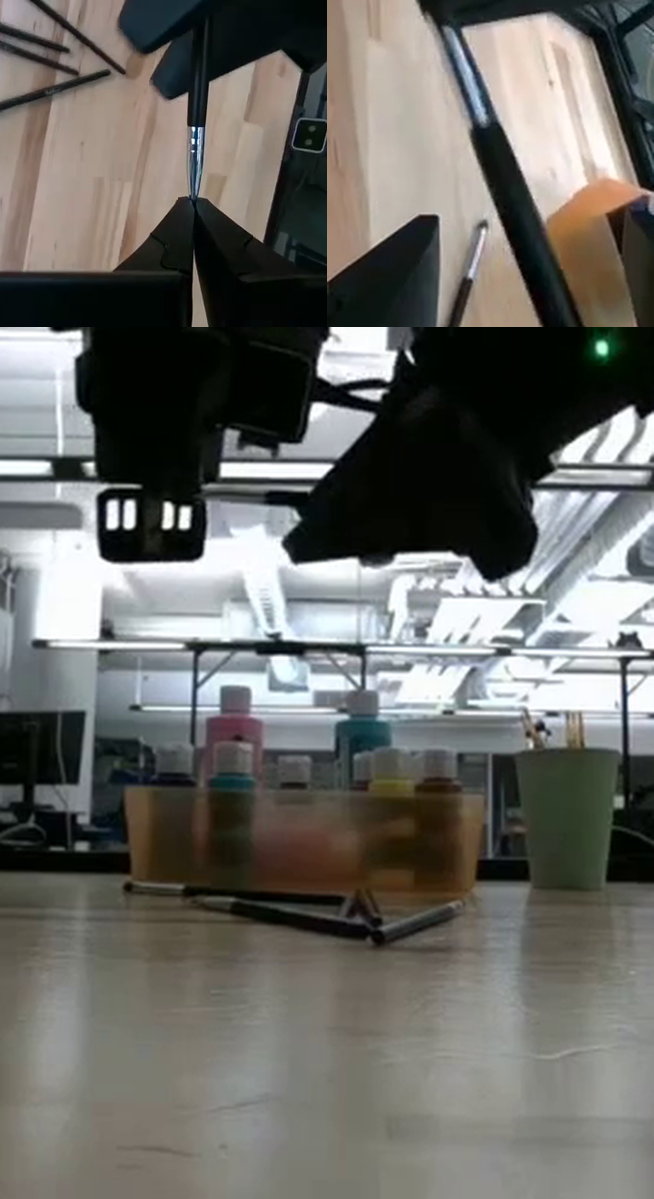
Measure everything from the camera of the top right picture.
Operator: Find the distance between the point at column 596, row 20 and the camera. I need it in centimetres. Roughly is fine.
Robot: It's 65cm away.
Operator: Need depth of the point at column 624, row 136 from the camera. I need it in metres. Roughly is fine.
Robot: 0.59m or so.
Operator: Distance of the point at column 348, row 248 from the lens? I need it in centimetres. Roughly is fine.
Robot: Roughly 28cm from the viewpoint.
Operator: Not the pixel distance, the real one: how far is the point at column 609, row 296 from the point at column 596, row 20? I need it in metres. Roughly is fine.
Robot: Estimated: 0.40m.
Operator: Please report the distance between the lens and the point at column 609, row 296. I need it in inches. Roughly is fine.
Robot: The camera is 13in from the point at column 609, row 296.
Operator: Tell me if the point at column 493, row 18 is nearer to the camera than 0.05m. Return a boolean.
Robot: False
